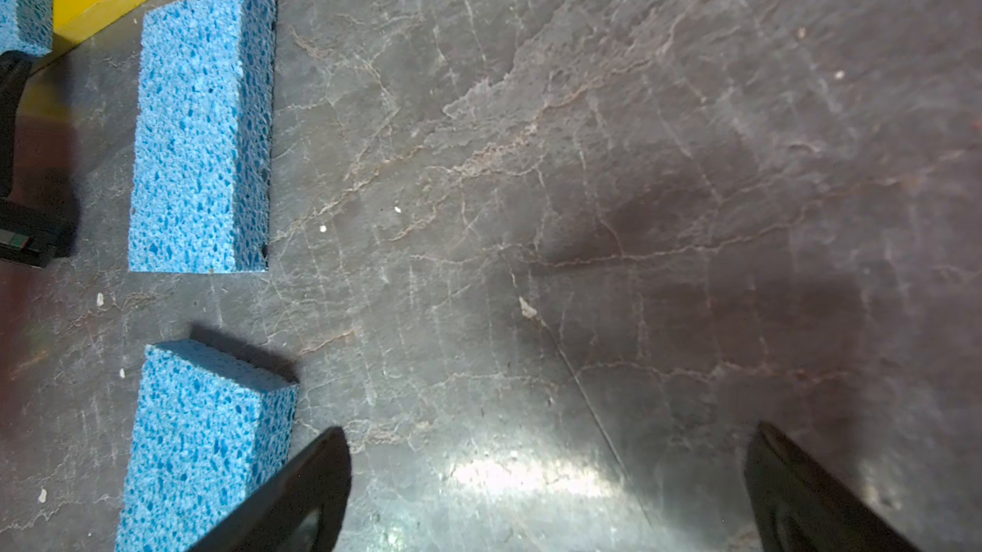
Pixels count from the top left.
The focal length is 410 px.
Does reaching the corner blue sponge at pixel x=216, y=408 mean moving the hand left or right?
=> left
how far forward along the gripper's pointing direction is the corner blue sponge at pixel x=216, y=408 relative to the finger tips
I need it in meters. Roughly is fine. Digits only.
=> 0.05
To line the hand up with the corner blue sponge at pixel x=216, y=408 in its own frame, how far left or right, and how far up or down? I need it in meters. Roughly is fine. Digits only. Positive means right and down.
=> [-0.13, 0.05]
